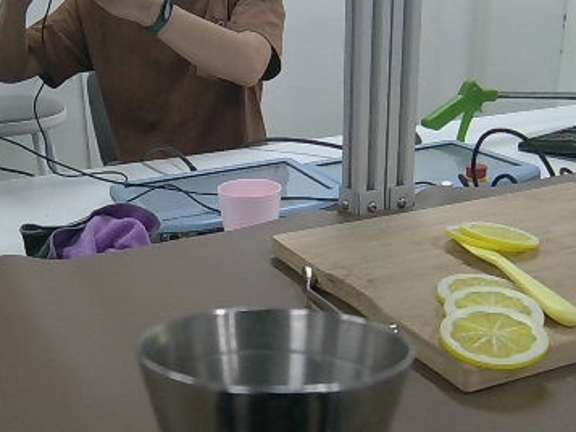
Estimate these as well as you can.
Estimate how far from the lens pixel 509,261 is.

547 mm

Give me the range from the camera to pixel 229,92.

1574 mm

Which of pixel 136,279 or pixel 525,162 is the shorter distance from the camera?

pixel 136,279

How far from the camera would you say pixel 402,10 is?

669 mm

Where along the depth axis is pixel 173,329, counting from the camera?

158 mm

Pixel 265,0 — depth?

1542 mm

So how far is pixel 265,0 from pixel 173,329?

1461 mm

